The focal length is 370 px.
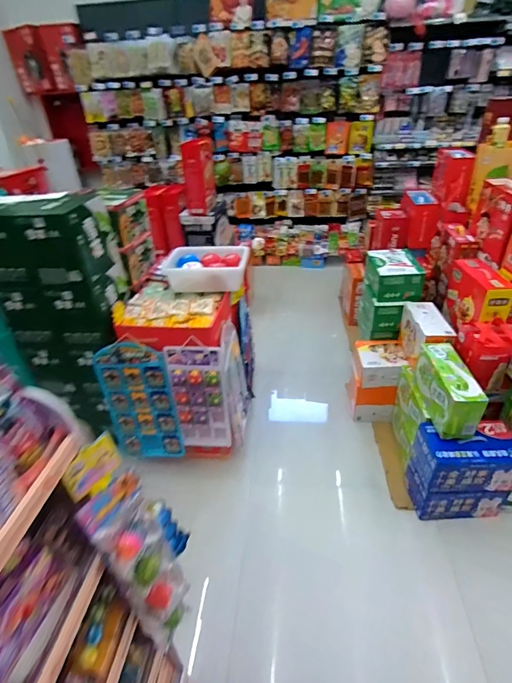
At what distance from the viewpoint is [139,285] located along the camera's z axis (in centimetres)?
170.3

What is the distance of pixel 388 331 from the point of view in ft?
6.077

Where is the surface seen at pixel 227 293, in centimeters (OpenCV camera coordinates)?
(-12.4, -20.5, 159.2)

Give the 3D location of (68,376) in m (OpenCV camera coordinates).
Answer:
(-0.830, 0.157, 1.639)

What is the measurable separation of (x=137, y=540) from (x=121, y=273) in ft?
3.952

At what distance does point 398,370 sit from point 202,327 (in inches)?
37.70

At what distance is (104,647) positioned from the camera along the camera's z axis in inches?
27.74

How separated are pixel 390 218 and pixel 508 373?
1258 mm

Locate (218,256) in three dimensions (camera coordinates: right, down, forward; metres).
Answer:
(-0.176, -0.393, 1.714)

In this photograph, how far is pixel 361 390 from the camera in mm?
1833

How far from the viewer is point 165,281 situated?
1.683 meters

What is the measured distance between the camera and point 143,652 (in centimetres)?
88.6

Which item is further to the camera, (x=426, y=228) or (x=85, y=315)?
(x=426, y=228)

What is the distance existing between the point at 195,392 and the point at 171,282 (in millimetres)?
500

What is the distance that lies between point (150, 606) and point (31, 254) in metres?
1.249

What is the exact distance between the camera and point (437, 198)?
223.4 cm

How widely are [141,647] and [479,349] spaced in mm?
1408

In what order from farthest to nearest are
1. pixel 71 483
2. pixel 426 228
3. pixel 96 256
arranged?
pixel 426 228 > pixel 96 256 > pixel 71 483

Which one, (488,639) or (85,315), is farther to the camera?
(488,639)

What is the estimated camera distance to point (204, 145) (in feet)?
7.731

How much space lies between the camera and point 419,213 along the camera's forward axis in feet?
7.133

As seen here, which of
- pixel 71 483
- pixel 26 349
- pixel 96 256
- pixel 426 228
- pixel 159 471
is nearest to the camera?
pixel 71 483

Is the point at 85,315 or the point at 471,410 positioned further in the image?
the point at 85,315
